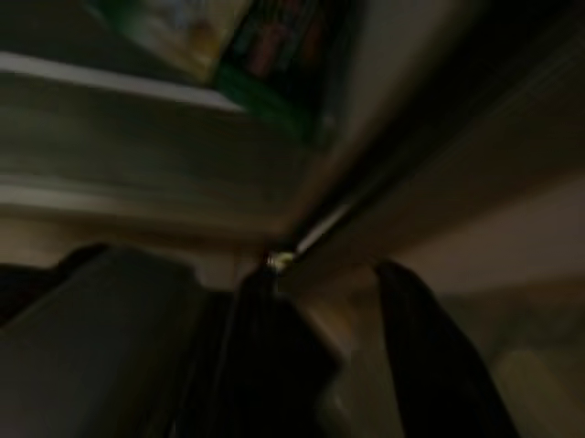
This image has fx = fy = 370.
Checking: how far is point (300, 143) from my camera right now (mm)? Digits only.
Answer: 251
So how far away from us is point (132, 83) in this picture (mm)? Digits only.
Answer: 235
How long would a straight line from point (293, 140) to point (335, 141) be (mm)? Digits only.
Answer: 29
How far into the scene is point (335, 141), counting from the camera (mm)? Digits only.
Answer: 259
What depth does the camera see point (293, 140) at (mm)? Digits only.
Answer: 254
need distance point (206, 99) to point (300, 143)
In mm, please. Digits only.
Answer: 68
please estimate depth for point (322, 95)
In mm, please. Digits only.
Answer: 252
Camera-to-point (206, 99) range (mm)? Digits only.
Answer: 243
